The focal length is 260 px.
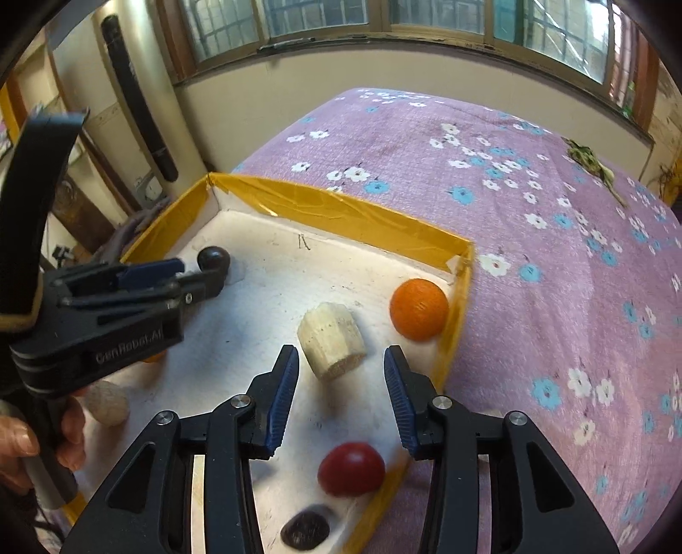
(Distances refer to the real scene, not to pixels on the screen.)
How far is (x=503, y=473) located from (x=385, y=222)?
0.15 m

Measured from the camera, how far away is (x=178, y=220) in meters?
0.19

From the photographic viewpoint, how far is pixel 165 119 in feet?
3.59

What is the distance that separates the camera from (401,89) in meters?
0.87

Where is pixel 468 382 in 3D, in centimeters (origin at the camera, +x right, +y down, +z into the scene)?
(7.6, 5.8, 13.4)

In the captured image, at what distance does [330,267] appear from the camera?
185 millimetres

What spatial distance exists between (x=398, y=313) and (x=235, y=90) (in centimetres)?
161.2

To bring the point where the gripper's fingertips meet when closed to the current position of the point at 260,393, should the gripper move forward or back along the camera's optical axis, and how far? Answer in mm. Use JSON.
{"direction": "back", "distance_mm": 46}

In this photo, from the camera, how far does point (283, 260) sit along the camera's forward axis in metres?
0.19

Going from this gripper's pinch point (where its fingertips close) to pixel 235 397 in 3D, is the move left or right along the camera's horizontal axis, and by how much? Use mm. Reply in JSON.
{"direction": "left", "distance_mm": 36}

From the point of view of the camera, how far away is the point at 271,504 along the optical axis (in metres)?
0.10

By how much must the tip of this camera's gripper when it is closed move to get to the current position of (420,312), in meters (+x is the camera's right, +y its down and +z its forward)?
(0.042, -0.022, 0.003)

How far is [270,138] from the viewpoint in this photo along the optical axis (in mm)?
1354

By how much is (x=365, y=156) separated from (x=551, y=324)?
24.6 cm

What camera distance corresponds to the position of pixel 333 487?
0.09 m

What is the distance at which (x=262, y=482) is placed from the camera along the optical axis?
0.361 ft

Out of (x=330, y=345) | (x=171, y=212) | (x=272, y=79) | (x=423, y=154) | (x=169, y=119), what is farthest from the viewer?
(x=169, y=119)

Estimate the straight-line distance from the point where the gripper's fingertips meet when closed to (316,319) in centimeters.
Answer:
2.3

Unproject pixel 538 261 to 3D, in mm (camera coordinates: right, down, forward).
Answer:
(166, -20, 171)

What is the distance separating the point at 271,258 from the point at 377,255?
0.259ft

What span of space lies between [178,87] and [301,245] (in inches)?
75.33

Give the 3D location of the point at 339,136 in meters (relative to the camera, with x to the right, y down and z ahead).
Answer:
(0.001, -0.196, 0.307)

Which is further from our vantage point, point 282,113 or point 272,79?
point 282,113

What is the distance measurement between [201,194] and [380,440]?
0.23 m

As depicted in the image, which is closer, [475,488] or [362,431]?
[475,488]

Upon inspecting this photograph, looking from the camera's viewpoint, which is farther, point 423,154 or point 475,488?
point 423,154

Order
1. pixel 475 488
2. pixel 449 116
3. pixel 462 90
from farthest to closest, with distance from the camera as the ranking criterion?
1. pixel 462 90
2. pixel 449 116
3. pixel 475 488
